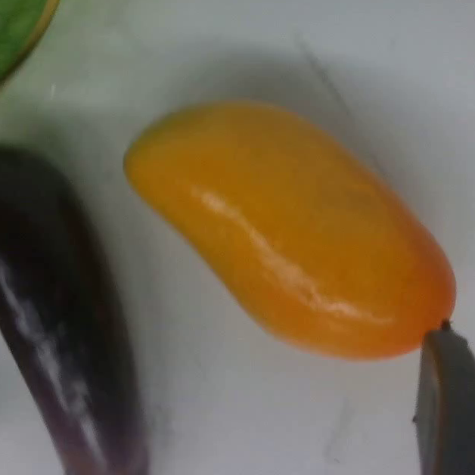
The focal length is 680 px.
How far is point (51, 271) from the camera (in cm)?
23.1
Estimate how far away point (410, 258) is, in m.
0.22
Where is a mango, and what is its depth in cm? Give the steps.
Location: (290, 225)
Edges: (188, 108), (411, 350)
Span in the image = sqrt((411 - 188)^2 + (350 - 108)^2) = 329 px
Physical span ≈ 11.0 cm
Depth = focal length * physical span / span in the image = 680 * 11.0 / 329 = 22.7 cm
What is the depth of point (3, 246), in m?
0.23
